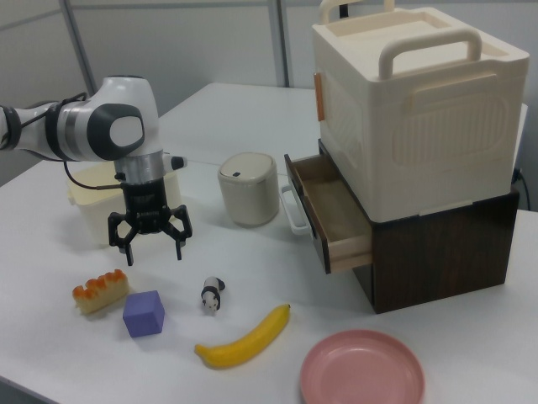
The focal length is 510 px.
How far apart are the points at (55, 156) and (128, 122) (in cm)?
13.8
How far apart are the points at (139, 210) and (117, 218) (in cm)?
6.1
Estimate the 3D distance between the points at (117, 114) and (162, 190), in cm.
18.3
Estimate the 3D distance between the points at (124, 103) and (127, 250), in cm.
28.5
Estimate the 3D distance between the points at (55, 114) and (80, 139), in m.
0.069
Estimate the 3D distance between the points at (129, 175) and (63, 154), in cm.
11.5
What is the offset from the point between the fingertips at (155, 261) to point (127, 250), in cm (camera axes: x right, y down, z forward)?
-4.8, -2.3, -2.4
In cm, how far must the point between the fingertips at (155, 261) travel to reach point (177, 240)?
6.6
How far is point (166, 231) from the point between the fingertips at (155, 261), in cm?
7.3
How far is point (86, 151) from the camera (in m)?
0.787
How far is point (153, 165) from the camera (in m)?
0.891
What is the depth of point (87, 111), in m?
0.777
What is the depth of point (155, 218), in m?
0.938
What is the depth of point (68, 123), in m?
0.784
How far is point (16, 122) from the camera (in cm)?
76.9
